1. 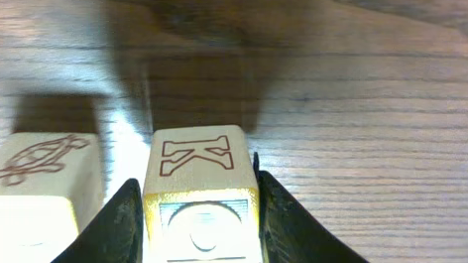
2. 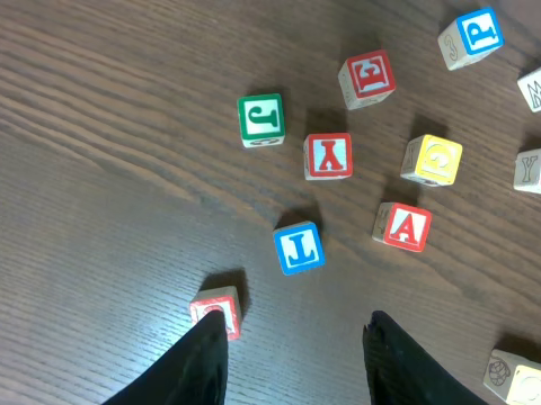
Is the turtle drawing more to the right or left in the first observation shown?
left
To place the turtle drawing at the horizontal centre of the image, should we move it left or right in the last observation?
left
